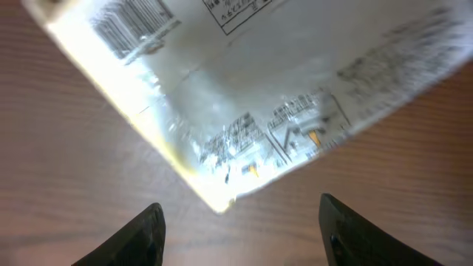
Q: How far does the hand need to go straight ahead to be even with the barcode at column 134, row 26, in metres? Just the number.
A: 0.017
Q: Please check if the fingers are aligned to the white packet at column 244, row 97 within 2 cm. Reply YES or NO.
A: NO
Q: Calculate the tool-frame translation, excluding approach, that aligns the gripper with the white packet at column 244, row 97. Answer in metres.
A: right 0.004; up 0.043
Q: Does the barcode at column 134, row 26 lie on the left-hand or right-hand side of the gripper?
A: left
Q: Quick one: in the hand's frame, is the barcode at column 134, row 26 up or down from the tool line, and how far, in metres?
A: up 0.070
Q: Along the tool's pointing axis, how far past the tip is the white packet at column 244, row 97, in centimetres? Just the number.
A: 2.3
